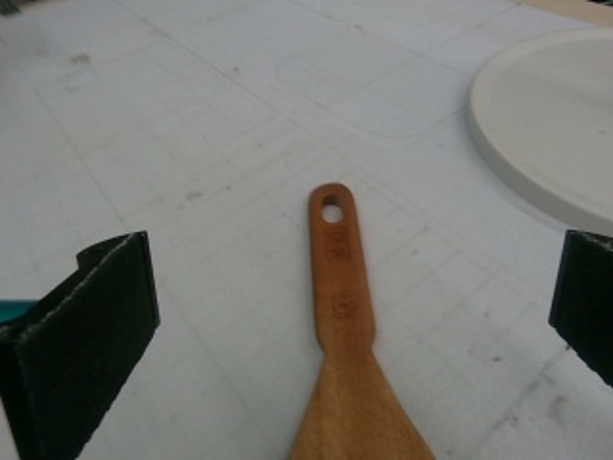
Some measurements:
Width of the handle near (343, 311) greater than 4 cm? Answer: no
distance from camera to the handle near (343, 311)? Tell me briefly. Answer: The camera is 17.4 cm from the handle near (343, 311).
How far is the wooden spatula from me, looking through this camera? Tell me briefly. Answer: Somewhere near 14.6 cm.
